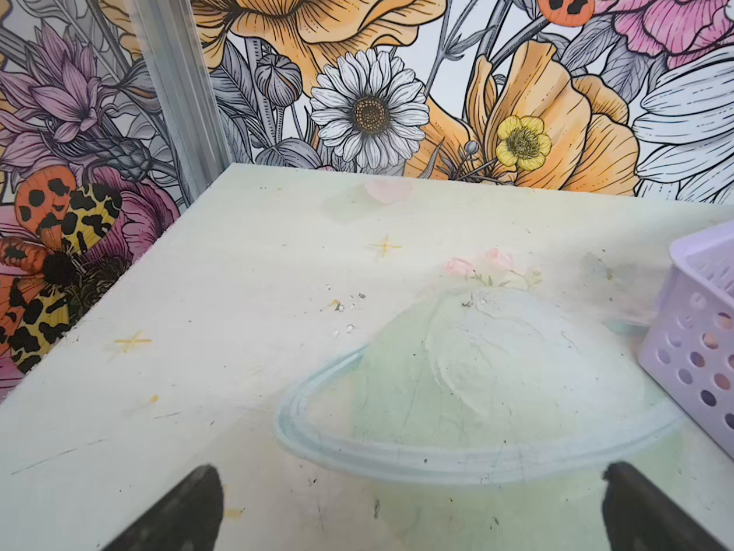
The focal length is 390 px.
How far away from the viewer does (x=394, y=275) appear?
32.4 cm

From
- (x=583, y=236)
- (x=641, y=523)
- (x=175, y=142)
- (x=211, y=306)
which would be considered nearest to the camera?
(x=641, y=523)

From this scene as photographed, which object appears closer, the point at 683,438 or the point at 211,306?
the point at 683,438

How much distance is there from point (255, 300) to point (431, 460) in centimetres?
17.2

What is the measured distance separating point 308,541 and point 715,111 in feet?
1.566

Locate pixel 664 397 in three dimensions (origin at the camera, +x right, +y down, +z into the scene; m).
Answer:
(0.189, 0.072, 0.229)

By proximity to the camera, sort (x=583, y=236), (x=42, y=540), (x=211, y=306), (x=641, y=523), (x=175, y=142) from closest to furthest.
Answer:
(x=641, y=523), (x=42, y=540), (x=211, y=306), (x=583, y=236), (x=175, y=142)

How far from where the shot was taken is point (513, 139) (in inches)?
15.94

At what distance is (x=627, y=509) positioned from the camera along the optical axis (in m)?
0.081

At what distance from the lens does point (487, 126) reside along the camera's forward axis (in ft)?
1.323

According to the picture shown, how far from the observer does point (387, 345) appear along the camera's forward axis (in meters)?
0.273

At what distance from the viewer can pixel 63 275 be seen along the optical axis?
34.5 cm

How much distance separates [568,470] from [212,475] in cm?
18.7

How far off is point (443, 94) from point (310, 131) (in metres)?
0.155

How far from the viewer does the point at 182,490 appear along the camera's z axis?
8.9cm

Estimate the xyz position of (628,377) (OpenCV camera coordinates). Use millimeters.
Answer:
(173, 63, 241)

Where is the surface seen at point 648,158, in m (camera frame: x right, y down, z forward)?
(0.302, -0.117, 0.382)

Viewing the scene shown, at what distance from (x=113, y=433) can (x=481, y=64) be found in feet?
1.294

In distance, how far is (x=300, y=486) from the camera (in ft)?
0.693

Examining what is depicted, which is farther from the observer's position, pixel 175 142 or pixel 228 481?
pixel 175 142

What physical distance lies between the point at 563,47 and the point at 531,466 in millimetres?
340

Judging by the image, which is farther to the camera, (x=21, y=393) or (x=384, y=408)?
(x=21, y=393)

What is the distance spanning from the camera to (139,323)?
0.302 meters
